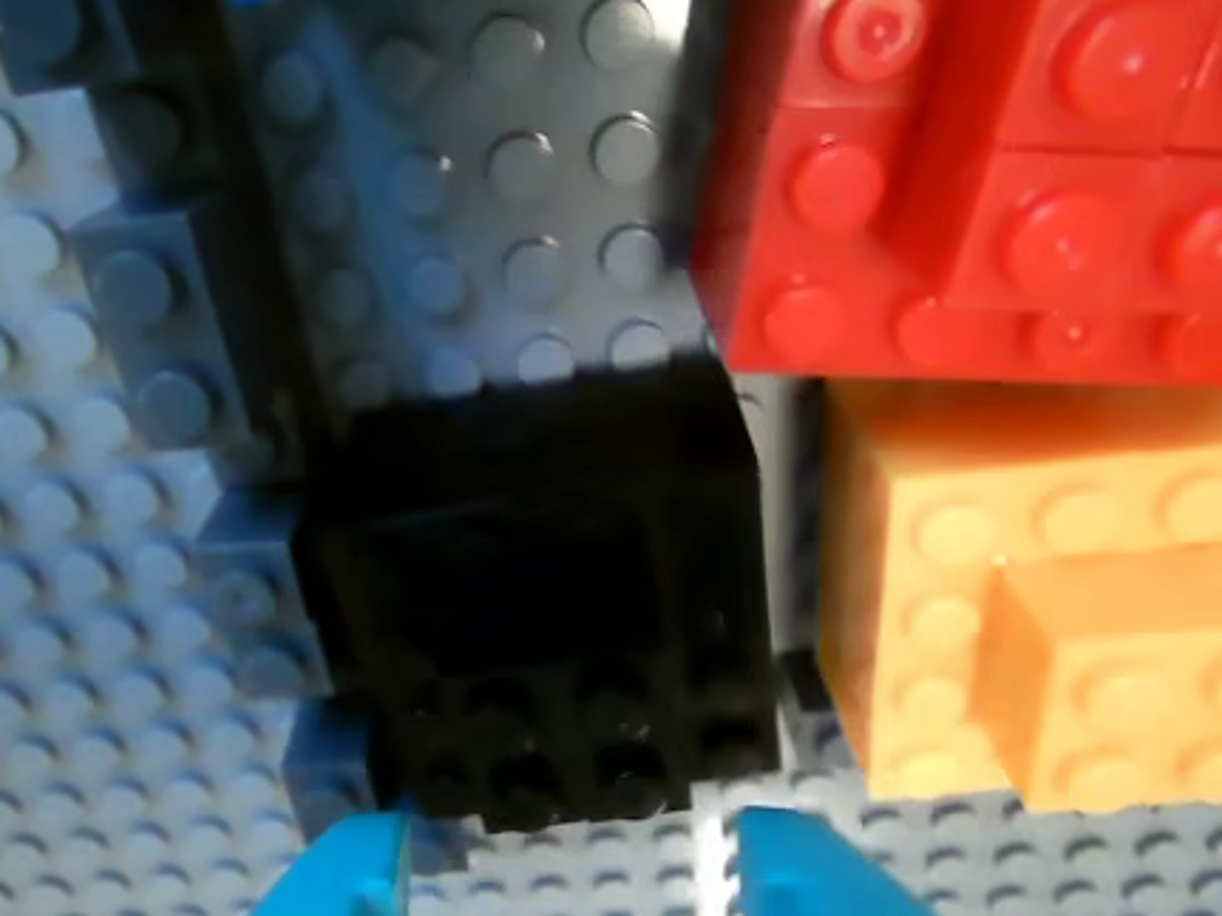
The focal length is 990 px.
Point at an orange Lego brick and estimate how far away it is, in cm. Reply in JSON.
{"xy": [1141, 679], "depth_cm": 6.4}
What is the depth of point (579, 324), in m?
0.08
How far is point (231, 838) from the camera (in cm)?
12.0
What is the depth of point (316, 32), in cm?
7.2
